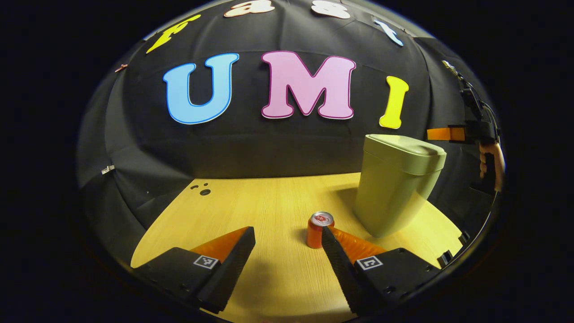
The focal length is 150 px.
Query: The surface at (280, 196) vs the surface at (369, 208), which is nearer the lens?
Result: The surface at (369, 208), I think.
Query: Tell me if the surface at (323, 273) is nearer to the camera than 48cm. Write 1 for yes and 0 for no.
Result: 1
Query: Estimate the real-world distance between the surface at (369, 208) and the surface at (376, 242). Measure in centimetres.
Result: They're about 12.7cm apart.
